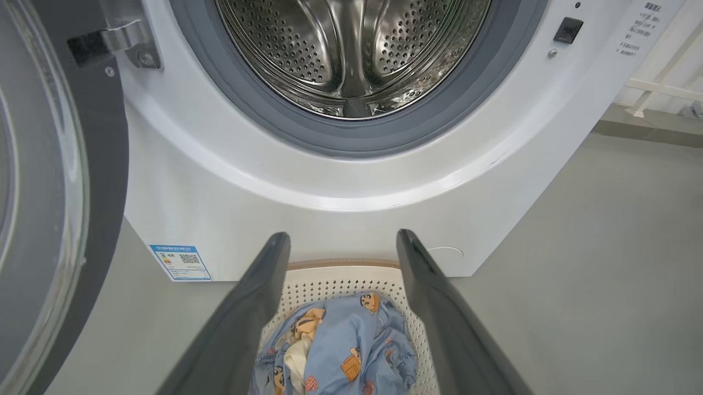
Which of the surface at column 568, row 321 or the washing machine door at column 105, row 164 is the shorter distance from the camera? The nearer one is the washing machine door at column 105, row 164.
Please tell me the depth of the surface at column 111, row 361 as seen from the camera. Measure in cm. Estimated at 38.1 cm.
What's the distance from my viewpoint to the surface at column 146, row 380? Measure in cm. Roughly 37.0 cm from the viewpoint.
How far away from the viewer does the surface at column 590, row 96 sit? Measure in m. Around 0.277 m.
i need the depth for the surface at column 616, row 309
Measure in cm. Estimated at 54.9 cm.
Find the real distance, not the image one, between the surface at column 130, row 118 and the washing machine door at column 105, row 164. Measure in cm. Roughly 7.7 cm.
